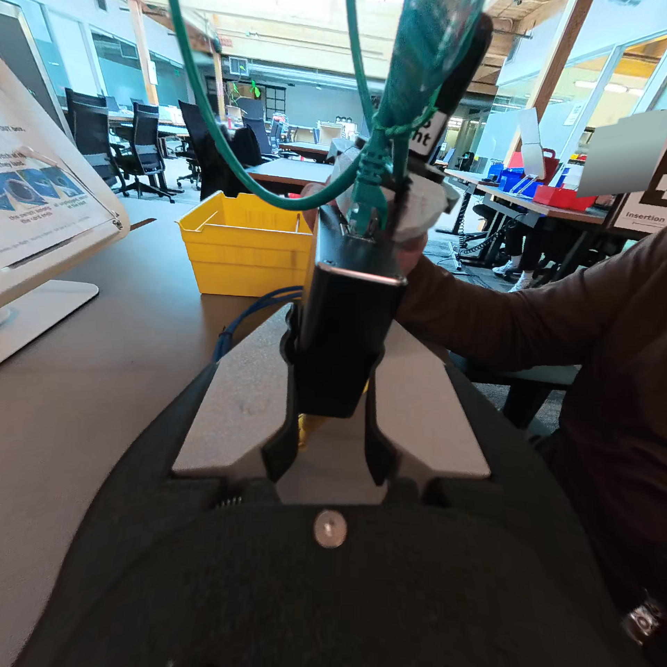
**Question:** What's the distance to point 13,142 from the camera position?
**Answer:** About 27.1 cm

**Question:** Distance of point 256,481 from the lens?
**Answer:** About 6.0 cm

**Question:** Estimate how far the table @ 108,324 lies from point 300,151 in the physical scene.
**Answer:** About 307.3 cm

